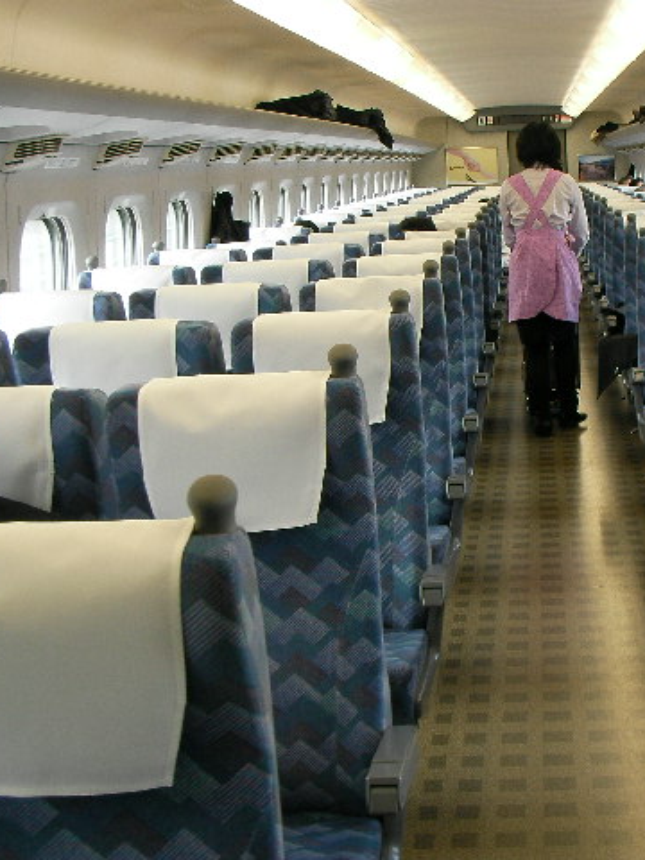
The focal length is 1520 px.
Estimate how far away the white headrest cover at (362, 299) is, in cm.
459.9
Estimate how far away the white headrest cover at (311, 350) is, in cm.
357.5
